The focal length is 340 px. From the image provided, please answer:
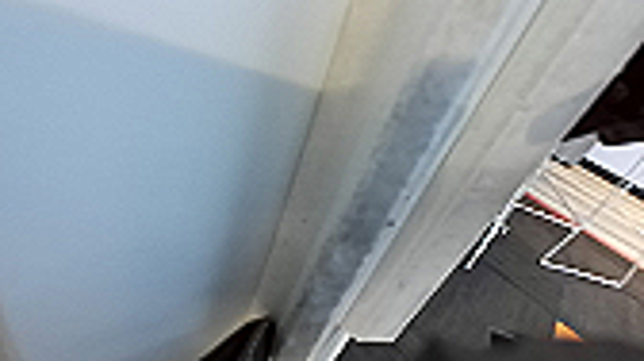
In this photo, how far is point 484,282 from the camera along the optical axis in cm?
161.2

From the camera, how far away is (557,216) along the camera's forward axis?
2.298 metres

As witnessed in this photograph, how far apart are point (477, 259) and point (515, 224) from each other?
0.567 metres

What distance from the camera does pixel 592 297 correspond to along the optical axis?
5.815 feet

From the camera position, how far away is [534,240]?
2.015 meters

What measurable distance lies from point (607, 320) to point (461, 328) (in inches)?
35.00

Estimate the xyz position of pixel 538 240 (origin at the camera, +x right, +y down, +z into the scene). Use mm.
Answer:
(1312, 297, 2030)

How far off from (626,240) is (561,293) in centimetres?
100.5

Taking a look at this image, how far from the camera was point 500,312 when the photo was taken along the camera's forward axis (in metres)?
1.493

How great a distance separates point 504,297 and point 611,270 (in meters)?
1.001

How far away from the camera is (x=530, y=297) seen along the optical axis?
1.619 meters

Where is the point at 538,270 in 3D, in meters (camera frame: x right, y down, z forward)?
(1.163, 0.425, 1.799)

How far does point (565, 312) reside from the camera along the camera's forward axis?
1.624 m

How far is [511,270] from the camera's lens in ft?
5.682

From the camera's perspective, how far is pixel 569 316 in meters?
1.607

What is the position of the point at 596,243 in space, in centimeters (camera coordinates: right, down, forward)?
(181.5, 35.2, 222.5)
